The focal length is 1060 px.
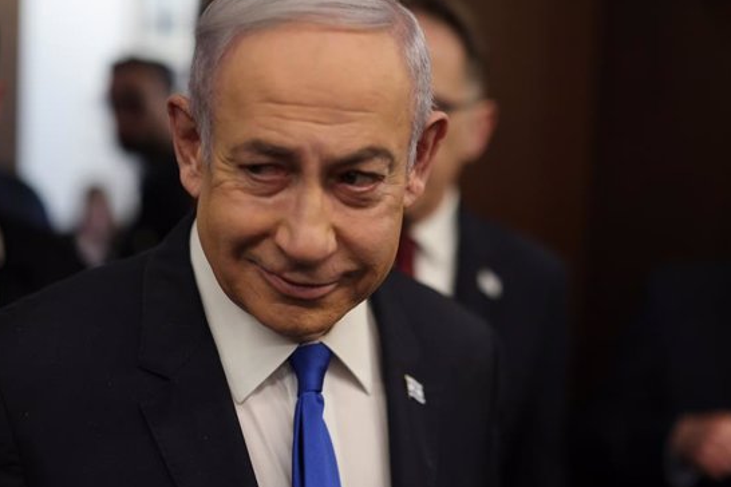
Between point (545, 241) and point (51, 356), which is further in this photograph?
point (545, 241)

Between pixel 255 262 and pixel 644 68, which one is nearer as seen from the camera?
pixel 255 262

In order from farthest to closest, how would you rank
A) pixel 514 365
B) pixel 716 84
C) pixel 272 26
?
pixel 716 84, pixel 514 365, pixel 272 26

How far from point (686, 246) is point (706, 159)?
0.83 feet

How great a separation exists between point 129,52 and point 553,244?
171cm

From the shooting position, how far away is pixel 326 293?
1.25 metres

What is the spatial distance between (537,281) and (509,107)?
93 centimetres

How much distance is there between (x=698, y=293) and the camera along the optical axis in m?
2.47

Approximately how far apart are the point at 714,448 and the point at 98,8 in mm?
3062

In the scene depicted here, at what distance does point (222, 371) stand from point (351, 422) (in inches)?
8.1

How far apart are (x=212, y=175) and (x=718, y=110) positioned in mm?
2029

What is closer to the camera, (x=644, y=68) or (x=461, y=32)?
(x=461, y=32)

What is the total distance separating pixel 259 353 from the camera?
4.35ft

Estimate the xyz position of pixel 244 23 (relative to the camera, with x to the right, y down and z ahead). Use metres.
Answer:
(-0.13, -0.24, 1.16)

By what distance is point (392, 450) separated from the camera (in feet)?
4.58

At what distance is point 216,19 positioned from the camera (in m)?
1.19

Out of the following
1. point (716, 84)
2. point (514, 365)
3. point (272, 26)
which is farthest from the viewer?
point (716, 84)

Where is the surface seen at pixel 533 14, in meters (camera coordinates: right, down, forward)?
(0.50, -0.68, 3.15)

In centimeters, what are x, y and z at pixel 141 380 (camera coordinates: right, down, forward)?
(-27, 16, 128)

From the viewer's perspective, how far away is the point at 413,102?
1.25 meters

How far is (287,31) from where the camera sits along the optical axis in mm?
1149

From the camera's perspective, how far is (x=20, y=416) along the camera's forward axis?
1.21 metres

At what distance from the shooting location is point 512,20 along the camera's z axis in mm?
3114
